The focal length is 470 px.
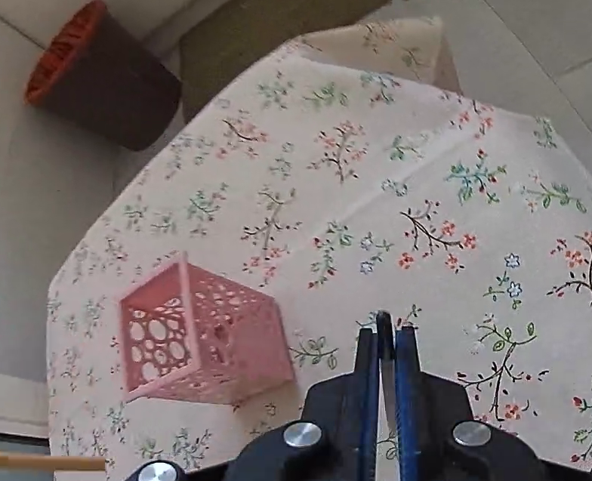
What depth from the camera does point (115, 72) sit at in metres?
0.870

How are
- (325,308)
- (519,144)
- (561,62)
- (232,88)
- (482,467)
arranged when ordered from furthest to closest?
(561,62) → (232,88) → (325,308) → (519,144) → (482,467)

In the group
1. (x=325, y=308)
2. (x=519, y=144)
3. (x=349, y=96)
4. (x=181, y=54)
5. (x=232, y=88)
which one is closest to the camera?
(x=519, y=144)

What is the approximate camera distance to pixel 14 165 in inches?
32.16

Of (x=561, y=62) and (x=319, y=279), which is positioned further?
(x=561, y=62)

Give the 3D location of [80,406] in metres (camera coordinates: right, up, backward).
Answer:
(-0.259, -0.189, -0.478)

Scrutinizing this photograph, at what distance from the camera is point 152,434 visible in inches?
15.70

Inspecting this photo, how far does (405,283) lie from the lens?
308 mm

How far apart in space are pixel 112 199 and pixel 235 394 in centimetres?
85.5

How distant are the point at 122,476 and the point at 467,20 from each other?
0.799 meters

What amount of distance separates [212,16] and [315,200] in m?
0.925

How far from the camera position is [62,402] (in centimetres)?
50.4

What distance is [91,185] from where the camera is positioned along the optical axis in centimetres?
100.9

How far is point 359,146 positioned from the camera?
0.372 metres

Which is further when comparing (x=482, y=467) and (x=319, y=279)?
(x=319, y=279)

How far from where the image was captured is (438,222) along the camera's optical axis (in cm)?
30.8

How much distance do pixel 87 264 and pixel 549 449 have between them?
1.688ft

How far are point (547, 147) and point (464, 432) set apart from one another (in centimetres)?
28.7

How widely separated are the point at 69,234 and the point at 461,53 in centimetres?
81.4

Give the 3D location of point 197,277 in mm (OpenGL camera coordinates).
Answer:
(-63, -23, -293)

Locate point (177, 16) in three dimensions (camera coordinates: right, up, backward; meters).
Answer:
(-0.325, 0.561, -1.074)

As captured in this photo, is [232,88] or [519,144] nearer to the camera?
[519,144]

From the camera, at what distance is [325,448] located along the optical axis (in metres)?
0.080
